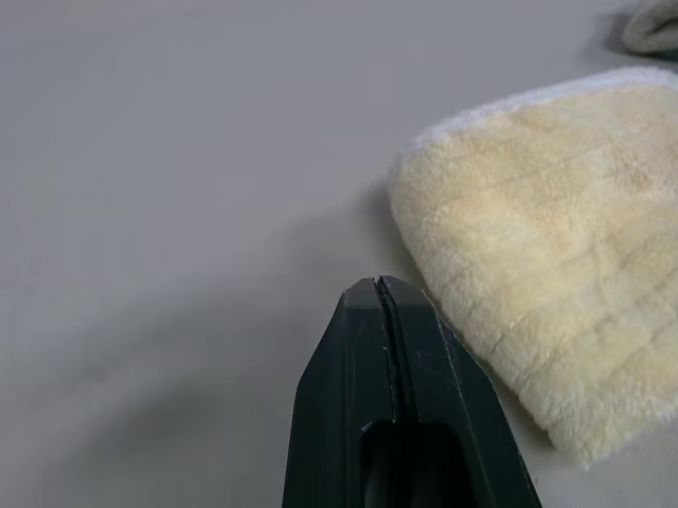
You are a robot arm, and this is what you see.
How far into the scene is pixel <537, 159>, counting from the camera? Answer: 13.9 centimeters
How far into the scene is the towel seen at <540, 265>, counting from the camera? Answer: 12.8 centimeters
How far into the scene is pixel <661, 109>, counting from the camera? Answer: 16.8 centimeters
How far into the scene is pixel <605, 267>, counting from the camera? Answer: 13.4 centimeters
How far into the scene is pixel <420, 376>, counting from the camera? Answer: 6.3 centimeters
